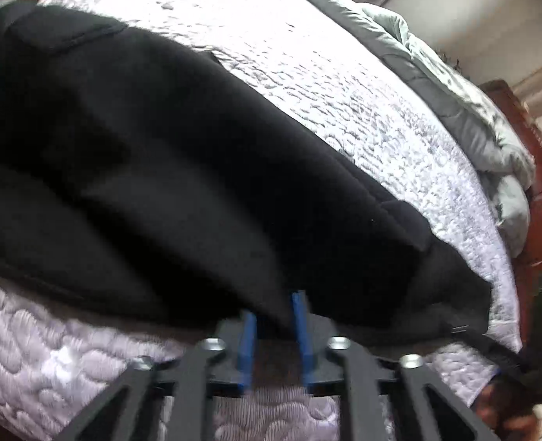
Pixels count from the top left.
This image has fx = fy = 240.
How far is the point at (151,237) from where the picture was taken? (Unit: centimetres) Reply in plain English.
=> Around 11 cm.
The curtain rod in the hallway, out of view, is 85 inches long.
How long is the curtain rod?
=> The curtain rod is 85 inches long.
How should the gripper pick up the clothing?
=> Pinch a fold gently and lift slowly
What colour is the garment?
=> Black
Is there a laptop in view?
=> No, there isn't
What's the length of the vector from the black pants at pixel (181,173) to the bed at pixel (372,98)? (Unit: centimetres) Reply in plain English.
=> They're about 43 cm apart.
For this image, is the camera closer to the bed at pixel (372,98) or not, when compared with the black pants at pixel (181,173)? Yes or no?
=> No
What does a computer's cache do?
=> It keeps frequently used data close at hand so it can be accessed faster.
